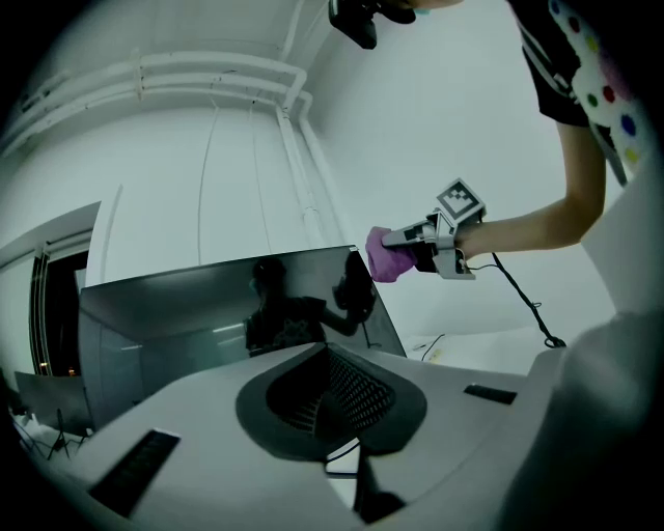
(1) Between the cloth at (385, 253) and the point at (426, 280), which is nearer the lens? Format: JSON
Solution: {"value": "cloth at (385, 253)"}
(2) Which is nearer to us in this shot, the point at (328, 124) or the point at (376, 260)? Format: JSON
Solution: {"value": "point at (376, 260)"}
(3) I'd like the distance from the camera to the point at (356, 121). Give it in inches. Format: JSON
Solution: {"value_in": 40.5}
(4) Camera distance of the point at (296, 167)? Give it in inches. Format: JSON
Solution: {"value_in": 33.7}
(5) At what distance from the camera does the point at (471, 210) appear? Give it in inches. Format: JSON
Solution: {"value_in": 7.4}
